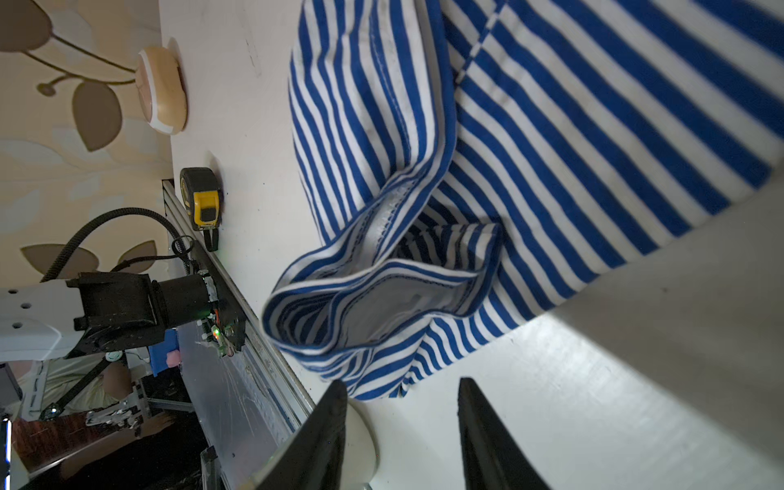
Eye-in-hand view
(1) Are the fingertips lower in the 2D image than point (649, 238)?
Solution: yes
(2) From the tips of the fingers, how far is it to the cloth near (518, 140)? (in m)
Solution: 0.097
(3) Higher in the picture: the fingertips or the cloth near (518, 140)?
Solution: the cloth near (518, 140)
